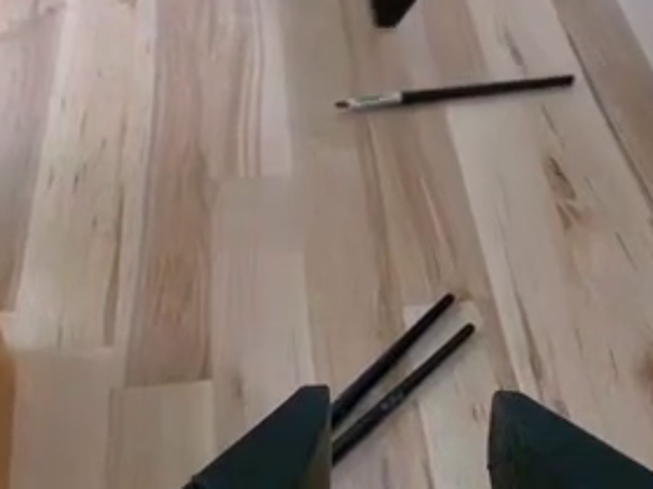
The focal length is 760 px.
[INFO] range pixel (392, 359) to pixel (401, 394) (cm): 1.8
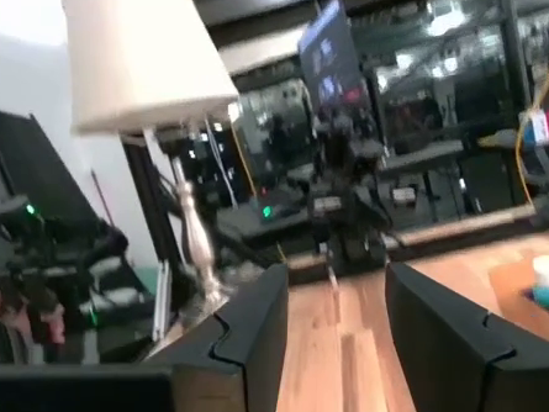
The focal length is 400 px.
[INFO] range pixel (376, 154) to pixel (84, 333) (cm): 70.3
